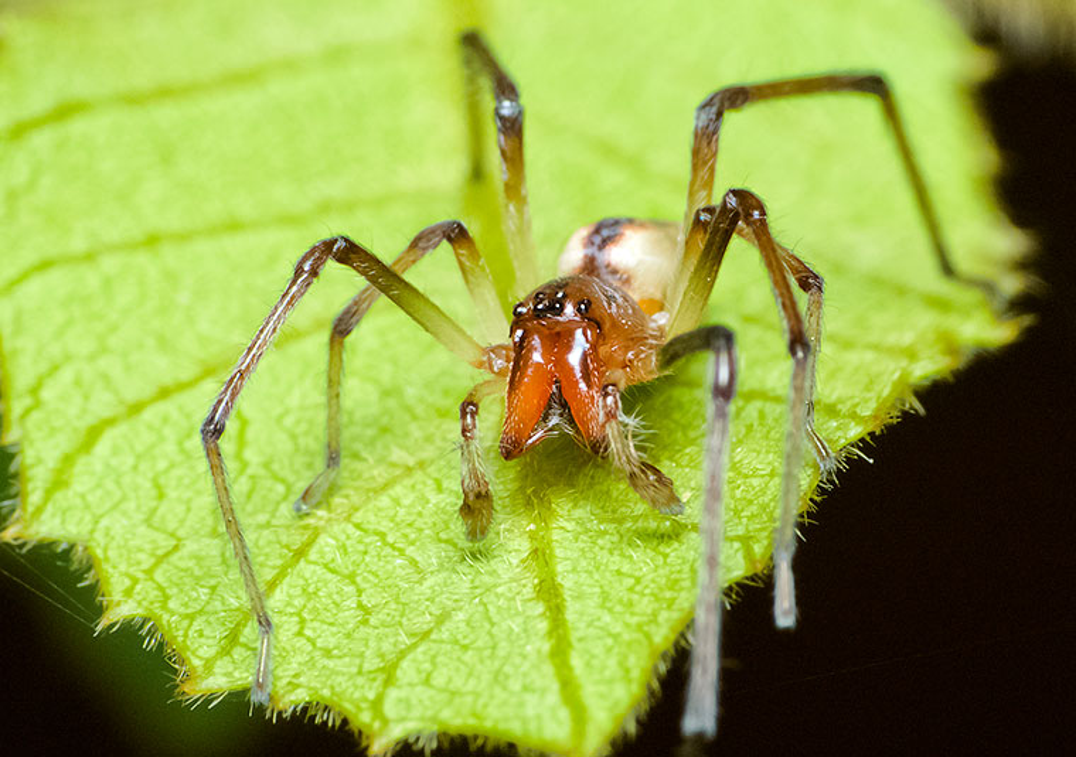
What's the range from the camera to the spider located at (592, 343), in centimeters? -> 3.3
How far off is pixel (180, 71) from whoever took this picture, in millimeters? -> 42
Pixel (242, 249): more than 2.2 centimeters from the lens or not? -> yes
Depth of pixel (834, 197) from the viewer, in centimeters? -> 4.1
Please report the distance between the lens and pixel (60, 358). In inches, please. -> 1.4
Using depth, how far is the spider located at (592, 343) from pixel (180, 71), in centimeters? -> 1.6
